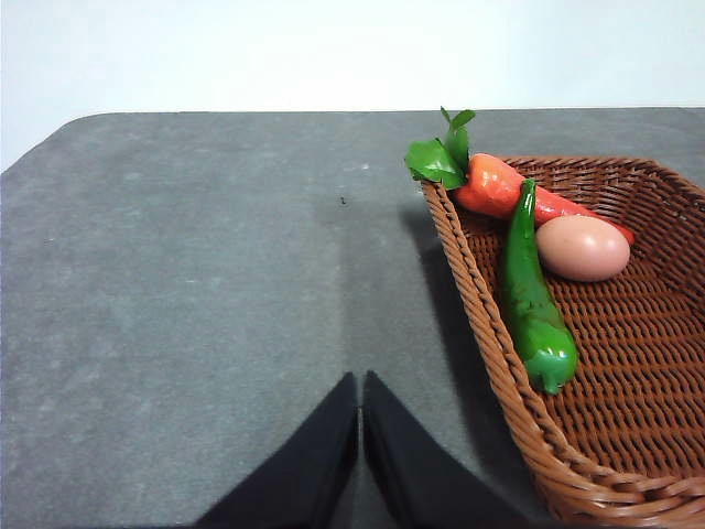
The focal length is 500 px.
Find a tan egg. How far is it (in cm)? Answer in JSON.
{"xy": [581, 247], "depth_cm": 32.7}
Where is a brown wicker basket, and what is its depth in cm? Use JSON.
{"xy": [617, 441], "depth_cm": 24.1}
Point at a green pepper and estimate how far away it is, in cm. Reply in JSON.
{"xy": [534, 303], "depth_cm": 28.0}
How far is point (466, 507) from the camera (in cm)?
6.9
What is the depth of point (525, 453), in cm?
17.7
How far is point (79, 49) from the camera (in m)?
0.640
